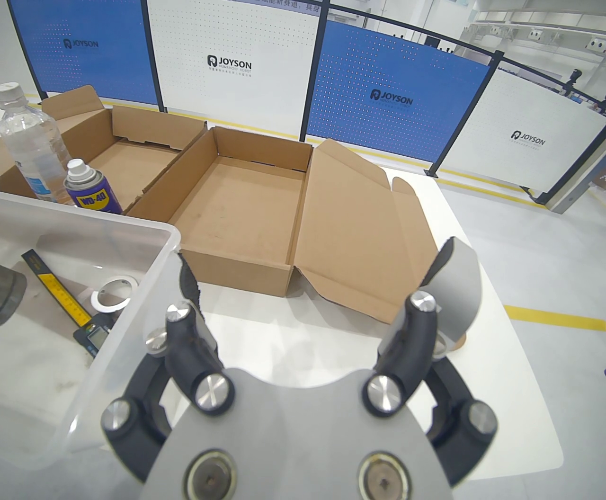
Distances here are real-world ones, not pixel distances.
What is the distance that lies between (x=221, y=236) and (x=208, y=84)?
7.862ft

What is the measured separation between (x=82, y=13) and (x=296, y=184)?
2.944m

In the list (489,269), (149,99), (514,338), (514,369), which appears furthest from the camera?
(149,99)

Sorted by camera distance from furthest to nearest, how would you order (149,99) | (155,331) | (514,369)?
1. (149,99)
2. (514,369)
3. (155,331)

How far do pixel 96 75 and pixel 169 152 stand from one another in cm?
278.7

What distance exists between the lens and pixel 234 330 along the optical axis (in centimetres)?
26.5

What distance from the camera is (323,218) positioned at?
33.1 cm

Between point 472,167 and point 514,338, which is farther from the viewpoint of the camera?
point 472,167

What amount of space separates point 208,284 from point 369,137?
7.900 feet

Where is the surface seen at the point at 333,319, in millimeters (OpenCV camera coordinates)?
(40, 103, 294)

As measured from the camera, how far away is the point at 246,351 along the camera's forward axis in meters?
0.252

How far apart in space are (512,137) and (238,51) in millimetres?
2645

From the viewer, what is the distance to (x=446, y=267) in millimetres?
87

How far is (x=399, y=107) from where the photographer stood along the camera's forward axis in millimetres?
2053

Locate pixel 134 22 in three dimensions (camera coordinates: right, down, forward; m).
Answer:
(-1.445, -1.871, 1.754)

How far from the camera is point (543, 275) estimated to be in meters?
1.567

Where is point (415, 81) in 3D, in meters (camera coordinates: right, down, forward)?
(0.972, -1.362, 1.881)

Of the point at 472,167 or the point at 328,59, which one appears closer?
the point at 328,59

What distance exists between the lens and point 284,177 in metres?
0.486

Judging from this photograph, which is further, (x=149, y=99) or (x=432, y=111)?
(x=149, y=99)

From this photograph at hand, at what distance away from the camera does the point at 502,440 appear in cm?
22.3

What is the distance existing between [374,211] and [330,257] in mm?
178

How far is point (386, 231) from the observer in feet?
1.308
